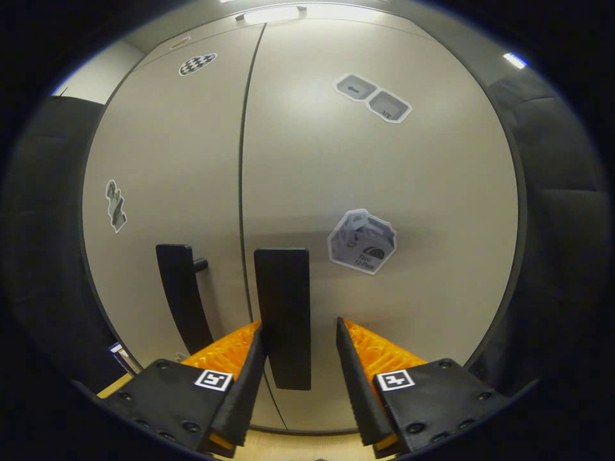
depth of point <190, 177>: 0.134 m
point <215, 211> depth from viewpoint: 0.136 m
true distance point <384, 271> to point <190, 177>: 0.162 m
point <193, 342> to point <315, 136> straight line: 0.190 m
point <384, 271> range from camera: 0.134 m
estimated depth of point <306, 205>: 0.132 m
